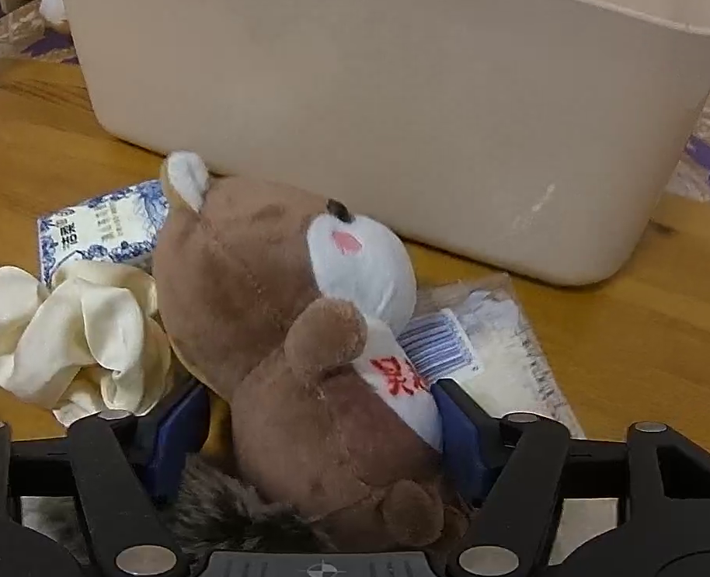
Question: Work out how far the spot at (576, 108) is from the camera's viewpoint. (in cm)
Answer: Roughly 15.9cm from the viewpoint.

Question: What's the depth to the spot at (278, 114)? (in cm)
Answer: It's roughly 21.2cm from the lens.

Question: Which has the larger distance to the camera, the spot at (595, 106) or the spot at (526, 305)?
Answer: The spot at (526, 305) is more distant.

